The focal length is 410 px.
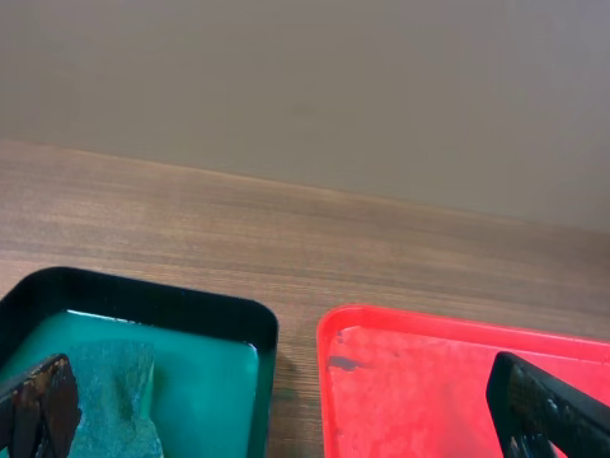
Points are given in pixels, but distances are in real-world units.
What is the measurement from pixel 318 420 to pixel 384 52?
452 mm

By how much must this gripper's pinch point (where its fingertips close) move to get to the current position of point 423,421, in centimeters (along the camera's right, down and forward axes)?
(9.0, 10.4, 20.3)

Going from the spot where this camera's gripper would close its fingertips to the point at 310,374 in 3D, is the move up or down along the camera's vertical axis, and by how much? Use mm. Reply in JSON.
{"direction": "down", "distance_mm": 78}

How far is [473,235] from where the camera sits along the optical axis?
23.32 inches

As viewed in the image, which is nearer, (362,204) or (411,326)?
(411,326)

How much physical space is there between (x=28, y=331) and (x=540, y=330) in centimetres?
46.3

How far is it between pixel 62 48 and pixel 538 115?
2.130 ft

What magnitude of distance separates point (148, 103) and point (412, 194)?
1.342 ft

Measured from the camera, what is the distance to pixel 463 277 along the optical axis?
0.487m

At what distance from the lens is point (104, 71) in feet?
1.736

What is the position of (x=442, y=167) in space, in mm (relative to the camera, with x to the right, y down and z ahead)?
(206, -92, 628)

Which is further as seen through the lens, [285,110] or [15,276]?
[285,110]

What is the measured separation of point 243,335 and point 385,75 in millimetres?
402

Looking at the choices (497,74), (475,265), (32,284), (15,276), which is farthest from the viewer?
(497,74)

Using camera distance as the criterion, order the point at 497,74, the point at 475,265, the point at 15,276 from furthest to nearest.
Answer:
the point at 497,74, the point at 475,265, the point at 15,276

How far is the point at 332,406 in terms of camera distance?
0.950 ft

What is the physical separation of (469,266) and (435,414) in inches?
9.86

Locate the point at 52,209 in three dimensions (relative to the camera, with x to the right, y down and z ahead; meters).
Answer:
(-0.277, -0.022, 0.439)

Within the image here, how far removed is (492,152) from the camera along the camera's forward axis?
61.9 cm

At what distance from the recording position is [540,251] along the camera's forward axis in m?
0.592

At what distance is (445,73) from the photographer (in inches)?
21.94

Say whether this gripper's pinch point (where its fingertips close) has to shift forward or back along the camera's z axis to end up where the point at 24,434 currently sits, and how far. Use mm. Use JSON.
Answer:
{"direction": "back", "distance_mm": 18}

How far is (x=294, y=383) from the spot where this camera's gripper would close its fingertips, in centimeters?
22.6

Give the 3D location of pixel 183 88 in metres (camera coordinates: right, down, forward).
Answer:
(-0.163, -0.189, 0.547)

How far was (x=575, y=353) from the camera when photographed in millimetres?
396

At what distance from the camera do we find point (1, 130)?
0.559m

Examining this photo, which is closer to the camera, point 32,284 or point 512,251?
point 32,284
